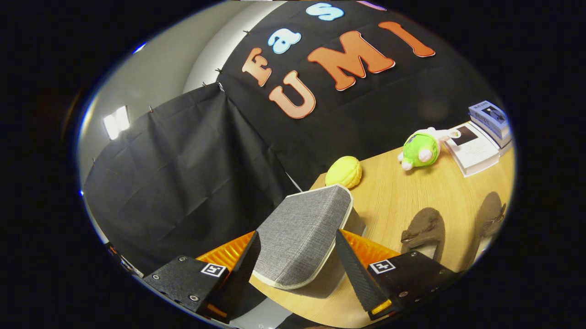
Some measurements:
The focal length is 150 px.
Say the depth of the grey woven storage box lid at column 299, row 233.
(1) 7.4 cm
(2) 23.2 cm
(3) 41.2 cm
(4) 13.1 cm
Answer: 2
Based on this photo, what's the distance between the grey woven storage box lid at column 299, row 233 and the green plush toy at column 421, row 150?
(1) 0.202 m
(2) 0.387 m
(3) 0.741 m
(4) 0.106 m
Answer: 2
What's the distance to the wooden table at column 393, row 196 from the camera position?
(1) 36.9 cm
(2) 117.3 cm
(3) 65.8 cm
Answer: 1
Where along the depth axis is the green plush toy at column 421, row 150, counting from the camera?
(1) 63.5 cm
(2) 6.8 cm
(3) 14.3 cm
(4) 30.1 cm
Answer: 4
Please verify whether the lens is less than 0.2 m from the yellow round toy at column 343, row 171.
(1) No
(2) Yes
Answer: 1
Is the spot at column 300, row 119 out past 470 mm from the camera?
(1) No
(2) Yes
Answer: 2
